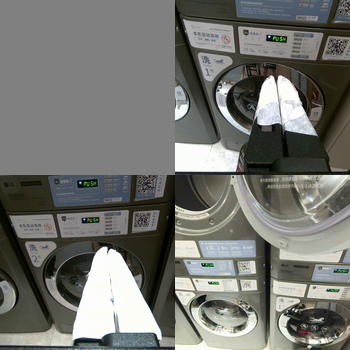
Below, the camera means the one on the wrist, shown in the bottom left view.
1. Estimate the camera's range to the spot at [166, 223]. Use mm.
Around 661 mm.
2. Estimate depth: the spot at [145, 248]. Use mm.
Around 718 mm.
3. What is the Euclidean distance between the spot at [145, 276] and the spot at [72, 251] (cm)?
Around 40.2 cm.
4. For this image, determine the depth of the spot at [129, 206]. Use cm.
Around 59.4 cm.
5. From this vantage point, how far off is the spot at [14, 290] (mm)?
Around 948 mm.
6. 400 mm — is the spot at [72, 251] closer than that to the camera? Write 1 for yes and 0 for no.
0
